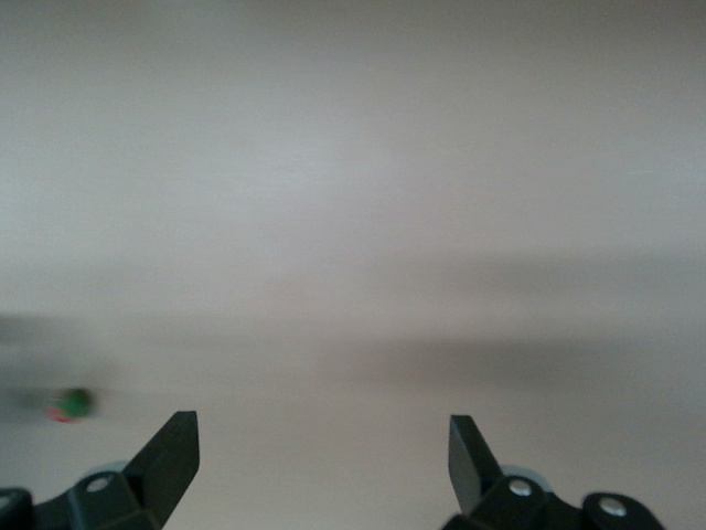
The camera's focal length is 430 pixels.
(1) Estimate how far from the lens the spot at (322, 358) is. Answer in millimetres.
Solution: 381 millimetres.
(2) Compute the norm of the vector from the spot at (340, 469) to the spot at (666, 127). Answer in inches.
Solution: 15.3 inches.
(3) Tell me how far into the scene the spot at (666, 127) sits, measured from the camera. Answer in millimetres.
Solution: 317 millimetres.
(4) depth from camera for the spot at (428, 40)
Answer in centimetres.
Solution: 33.4 centimetres.
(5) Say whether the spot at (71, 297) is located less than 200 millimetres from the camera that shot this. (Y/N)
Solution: N.
